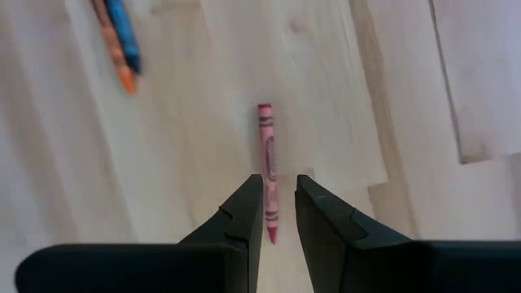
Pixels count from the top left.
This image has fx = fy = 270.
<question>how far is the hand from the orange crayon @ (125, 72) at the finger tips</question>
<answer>132 mm.</answer>
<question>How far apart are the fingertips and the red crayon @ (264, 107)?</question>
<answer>70 mm.</answer>
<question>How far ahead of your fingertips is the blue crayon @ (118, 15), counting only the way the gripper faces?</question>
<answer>90 mm.</answer>
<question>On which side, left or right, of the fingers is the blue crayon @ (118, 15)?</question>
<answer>Left.</answer>
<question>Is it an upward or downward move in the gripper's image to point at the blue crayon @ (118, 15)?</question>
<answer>Up.</answer>
